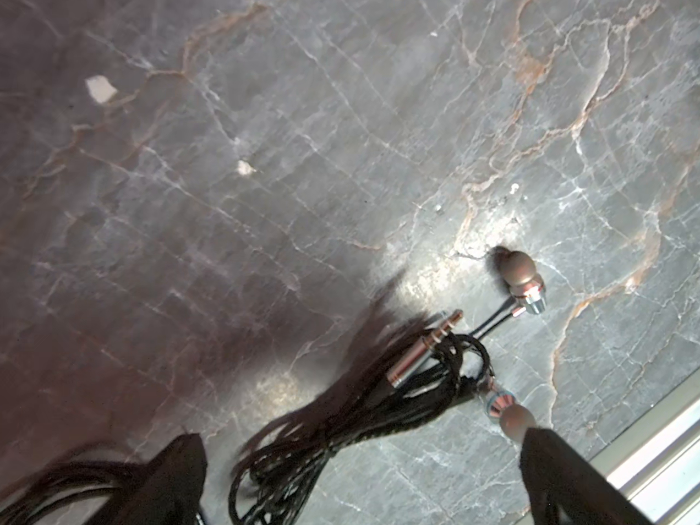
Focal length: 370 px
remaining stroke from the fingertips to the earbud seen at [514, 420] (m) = 0.028
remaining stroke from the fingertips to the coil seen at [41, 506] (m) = 0.006
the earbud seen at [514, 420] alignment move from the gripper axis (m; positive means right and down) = (0.053, 0.025)
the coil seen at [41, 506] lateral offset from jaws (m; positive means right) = -0.101
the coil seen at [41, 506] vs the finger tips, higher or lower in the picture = lower
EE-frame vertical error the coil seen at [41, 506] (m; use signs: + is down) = 0.034
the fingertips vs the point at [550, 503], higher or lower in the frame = higher
